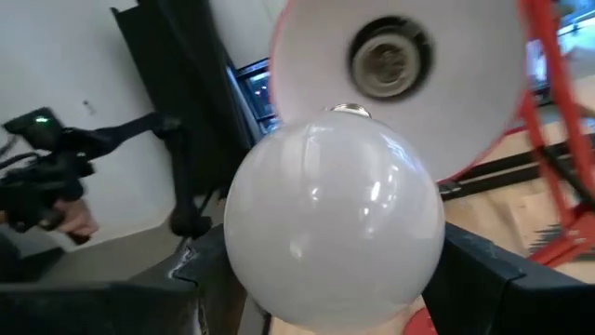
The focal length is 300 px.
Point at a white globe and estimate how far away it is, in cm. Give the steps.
Pixel: (336, 214)
Endpoints: (276, 132), (390, 318)
Size in pixels = sqrt((390 - 276)**2 + (318 - 132)**2) = 218 px
Actual size ~ 5.4 cm
Depth = focal length * actual size / size in pixels = 300 * 5.4 / 218 = 7.4 cm
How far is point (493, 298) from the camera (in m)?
0.061
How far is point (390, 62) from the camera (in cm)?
20.0
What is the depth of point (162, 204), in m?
3.070
